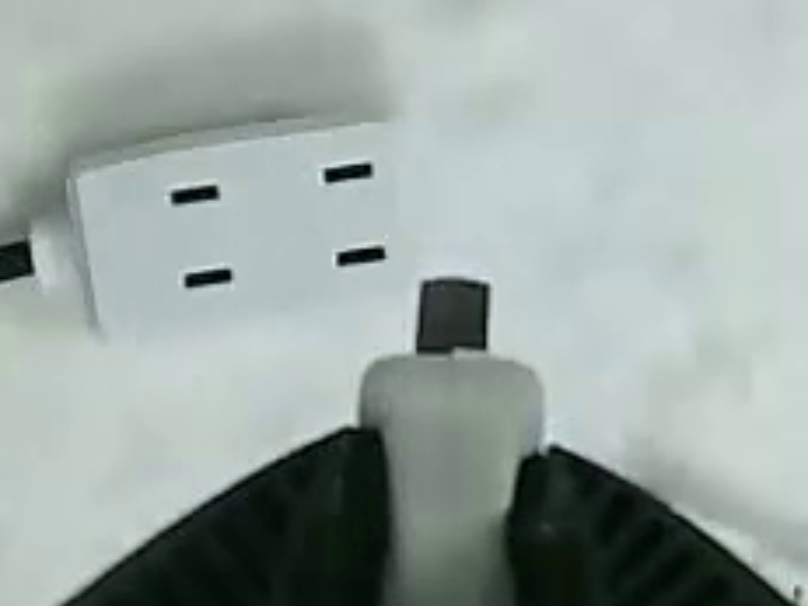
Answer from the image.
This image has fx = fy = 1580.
Question: Tell me the distance from the camera to the white two-prong plug. Answer in a sentence.
Answer: From where the picture was taken, the white two-prong plug is about 13.3 centimeters away.

Question: What gripper opening do I need for the white outlet socket? Tell me briefly.
Answer: Edge to edge, the white outlet socket spans 3.0 centimeters.

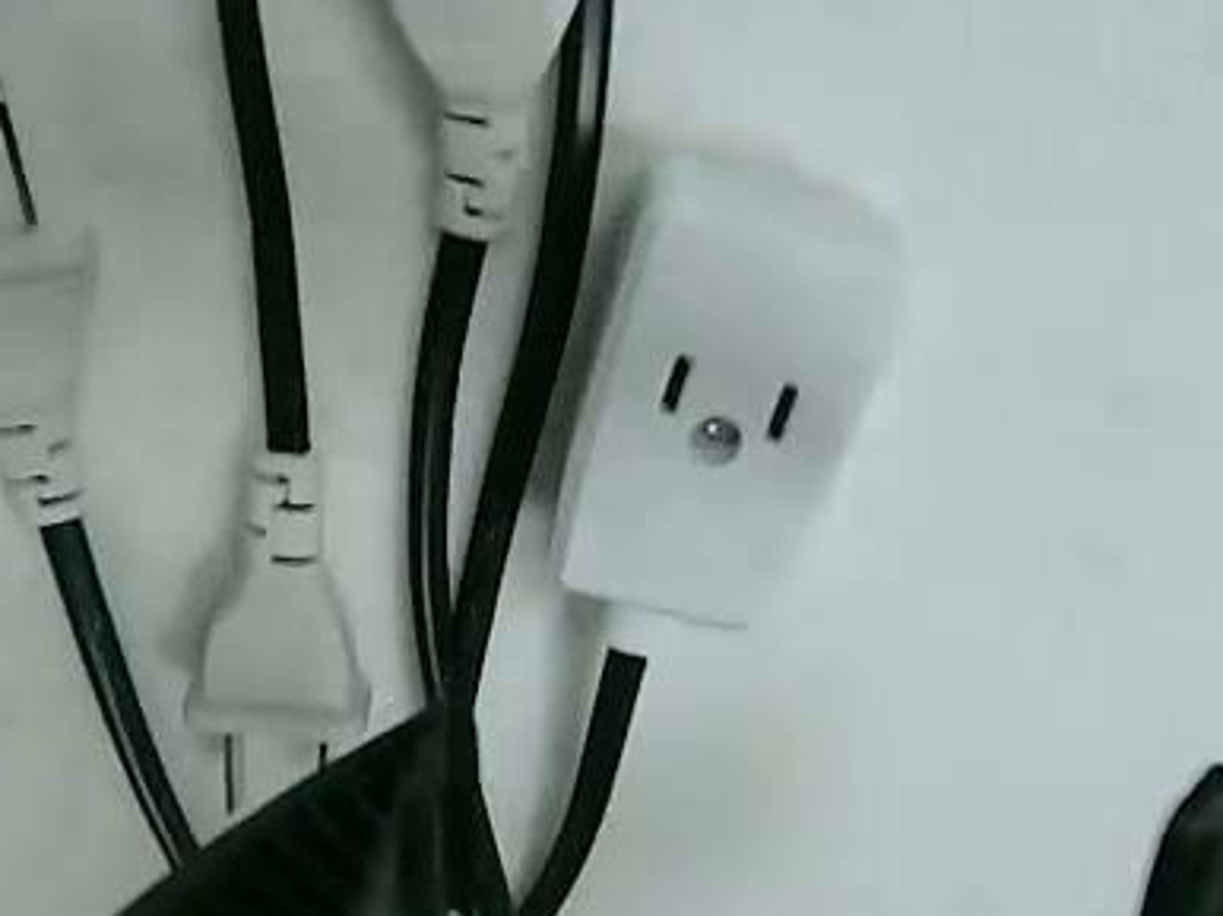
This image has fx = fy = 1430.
Question: Tell me the distance from the camera to the white outlet cube. Answer in a sentence.
Answer: From where the picture was taken, the white outlet cube is about 16.3 centimeters away.

Question: What gripper opening do I need for the white outlet cube? Tell me briefly.
Answer: Edge to edge, the white outlet cube spans 3.1 centimeters.

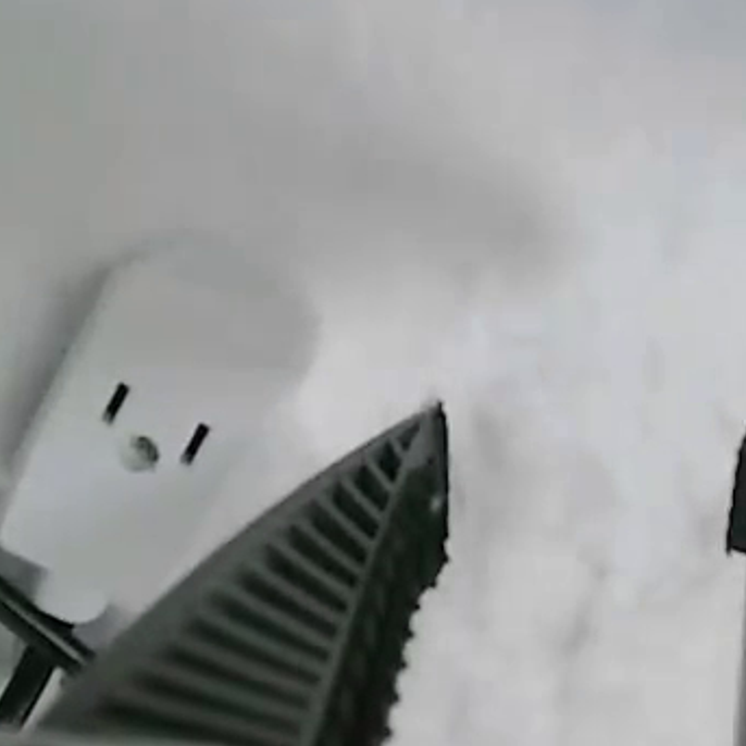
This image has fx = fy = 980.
Question: Tell me the distance from the camera to the white outlet socket. Answer in a sentence.
Answer: From where the picture was taken, the white outlet socket is about 13.5 centimeters away.

